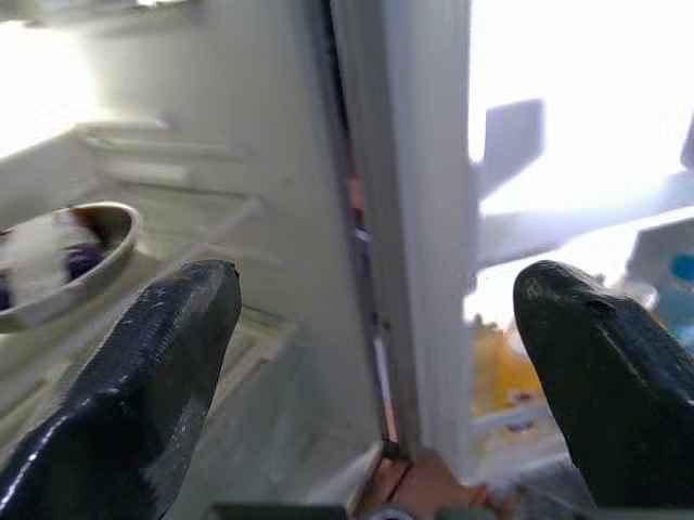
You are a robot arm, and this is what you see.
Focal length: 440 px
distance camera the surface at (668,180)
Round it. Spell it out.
forty centimetres
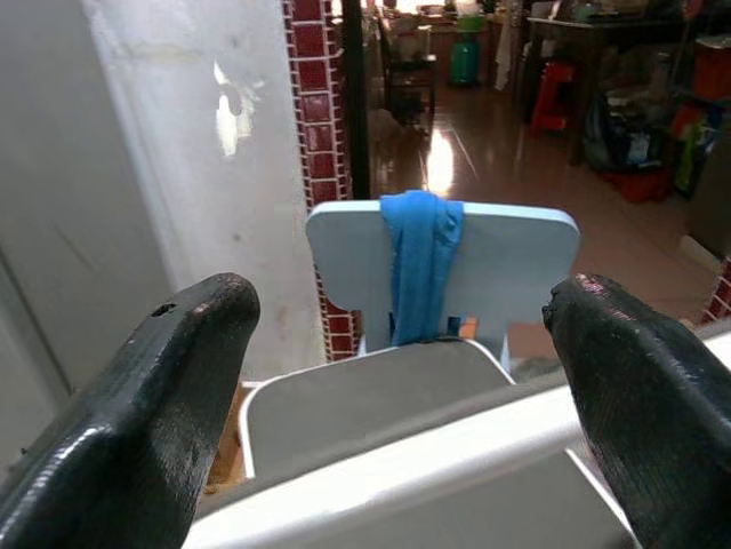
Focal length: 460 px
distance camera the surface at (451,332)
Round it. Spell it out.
sixty-nine centimetres
